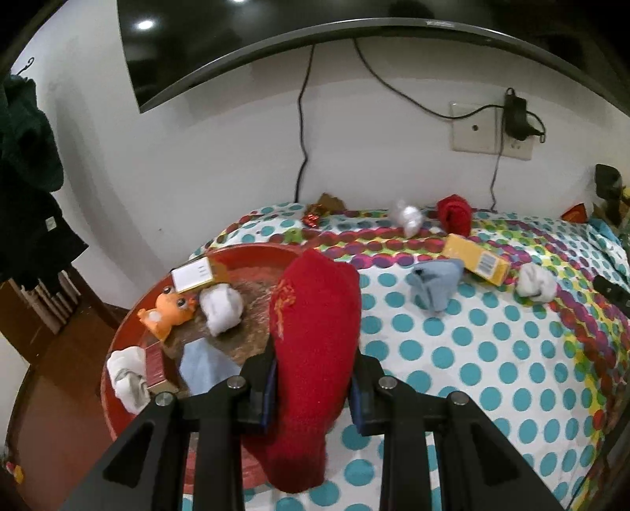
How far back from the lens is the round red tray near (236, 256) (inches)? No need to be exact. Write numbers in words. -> Fourteen inches
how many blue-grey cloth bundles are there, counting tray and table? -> Two
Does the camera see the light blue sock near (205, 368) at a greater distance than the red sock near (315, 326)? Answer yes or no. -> Yes
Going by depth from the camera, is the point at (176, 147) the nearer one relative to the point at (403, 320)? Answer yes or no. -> No
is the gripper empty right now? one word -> No
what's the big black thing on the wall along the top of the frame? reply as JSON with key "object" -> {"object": "TV screen"}
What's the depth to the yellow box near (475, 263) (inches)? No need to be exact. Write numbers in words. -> Nine inches
